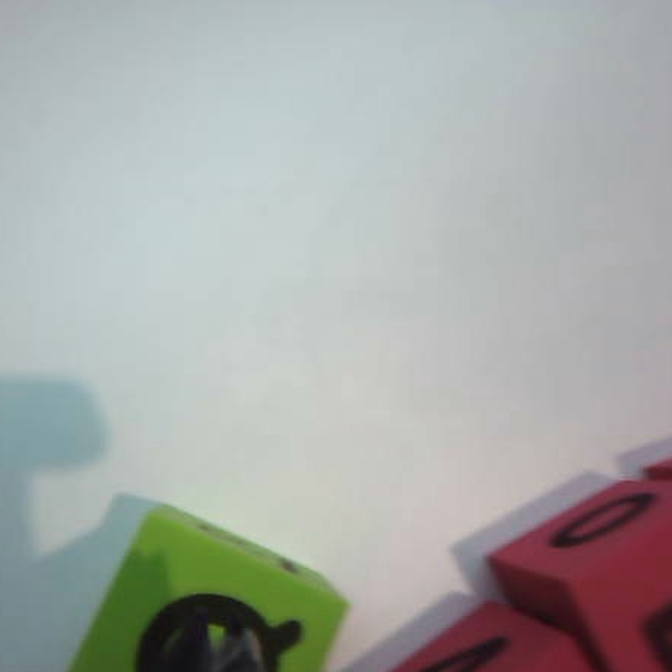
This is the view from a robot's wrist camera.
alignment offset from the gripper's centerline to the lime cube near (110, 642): 1.1 in left; 1.8 in down
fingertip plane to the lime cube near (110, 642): 1.4 in
